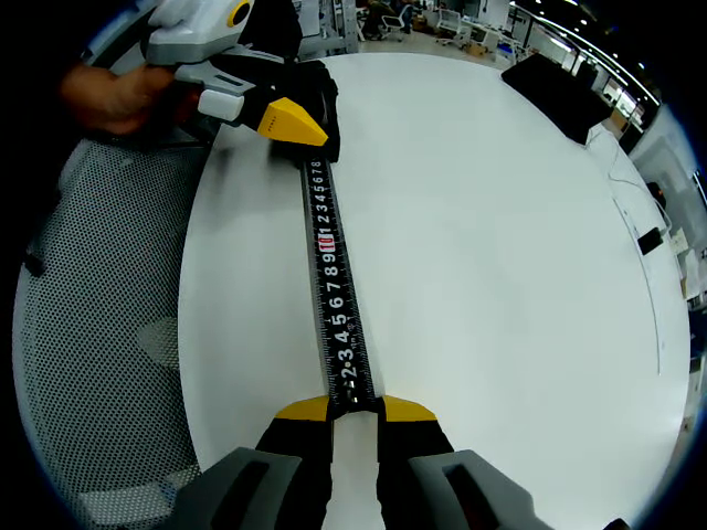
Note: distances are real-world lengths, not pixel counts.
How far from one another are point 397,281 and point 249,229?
0.120m

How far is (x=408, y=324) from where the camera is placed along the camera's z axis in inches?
5.58

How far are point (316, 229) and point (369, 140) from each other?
4.67 inches

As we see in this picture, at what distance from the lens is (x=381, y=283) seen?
151 mm

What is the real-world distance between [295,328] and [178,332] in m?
0.104

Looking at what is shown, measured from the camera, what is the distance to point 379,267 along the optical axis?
15.4cm

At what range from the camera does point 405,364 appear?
134mm

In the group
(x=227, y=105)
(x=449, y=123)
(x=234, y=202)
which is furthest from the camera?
(x=449, y=123)

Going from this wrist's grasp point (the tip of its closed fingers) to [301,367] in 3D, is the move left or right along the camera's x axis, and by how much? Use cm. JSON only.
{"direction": "left", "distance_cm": 3.8}

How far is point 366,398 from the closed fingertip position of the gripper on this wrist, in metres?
0.020

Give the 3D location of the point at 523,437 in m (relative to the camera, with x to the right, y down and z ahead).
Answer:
(0.123, 0.117, 0.109)

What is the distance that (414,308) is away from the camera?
145mm

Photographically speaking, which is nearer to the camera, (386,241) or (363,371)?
(363,371)

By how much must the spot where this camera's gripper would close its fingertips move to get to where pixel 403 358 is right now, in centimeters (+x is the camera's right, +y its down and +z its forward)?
(2.5, -1.4, 1.0)

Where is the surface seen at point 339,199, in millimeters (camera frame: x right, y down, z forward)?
(-13, -62, 173)

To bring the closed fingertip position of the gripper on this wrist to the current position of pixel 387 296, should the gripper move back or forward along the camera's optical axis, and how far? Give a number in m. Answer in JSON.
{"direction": "forward", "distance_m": 0.022}

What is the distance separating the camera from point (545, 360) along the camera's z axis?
4.99 inches

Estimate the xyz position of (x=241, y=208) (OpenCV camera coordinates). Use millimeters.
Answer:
(-99, -62, 177)

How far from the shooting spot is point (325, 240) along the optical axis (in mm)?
143

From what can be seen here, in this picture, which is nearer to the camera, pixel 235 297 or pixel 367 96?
pixel 235 297

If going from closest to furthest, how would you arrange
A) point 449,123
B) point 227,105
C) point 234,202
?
point 227,105 < point 234,202 < point 449,123

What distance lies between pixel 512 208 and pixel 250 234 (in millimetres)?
223

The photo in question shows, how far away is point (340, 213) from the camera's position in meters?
0.169

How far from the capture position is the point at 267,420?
0.124 metres

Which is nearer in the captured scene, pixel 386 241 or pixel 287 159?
pixel 386 241

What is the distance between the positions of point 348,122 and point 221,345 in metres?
0.240

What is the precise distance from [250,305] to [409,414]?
12.1 centimetres
